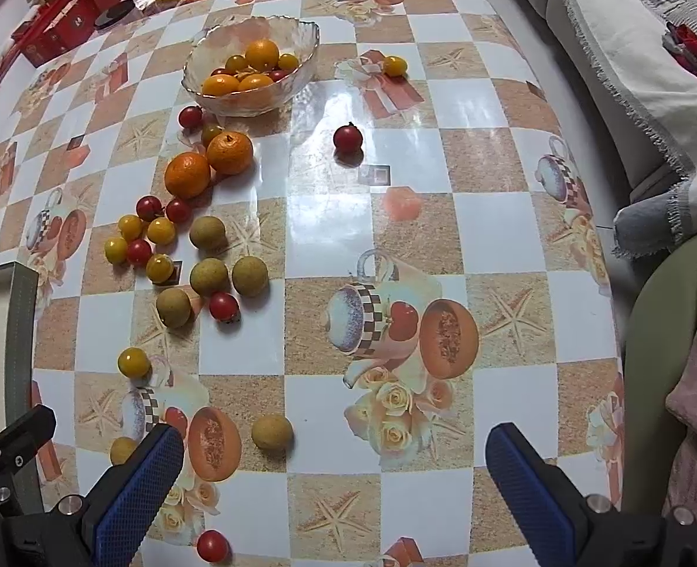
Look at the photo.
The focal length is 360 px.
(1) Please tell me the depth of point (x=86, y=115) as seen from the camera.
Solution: 32.3 cm
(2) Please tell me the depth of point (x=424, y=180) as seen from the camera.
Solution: 26.8 cm
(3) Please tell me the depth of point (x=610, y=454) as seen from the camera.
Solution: 19.1 cm
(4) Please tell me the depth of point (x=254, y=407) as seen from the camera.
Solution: 22.4 cm
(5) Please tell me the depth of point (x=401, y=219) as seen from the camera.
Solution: 26.0 cm
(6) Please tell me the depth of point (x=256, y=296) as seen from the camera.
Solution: 24.6 cm
